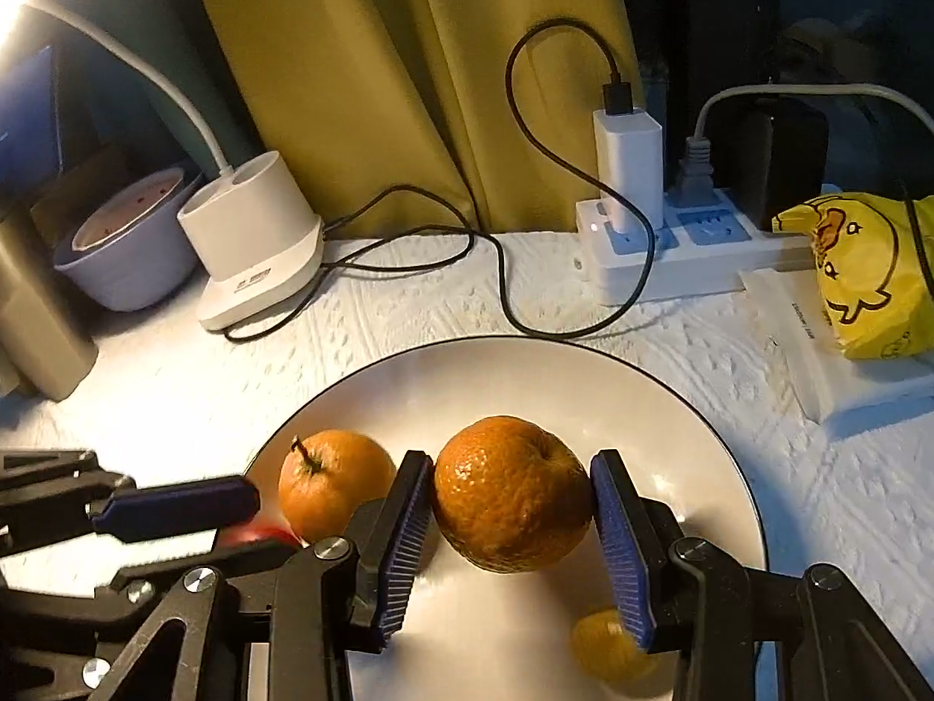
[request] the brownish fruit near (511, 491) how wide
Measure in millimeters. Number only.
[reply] 39
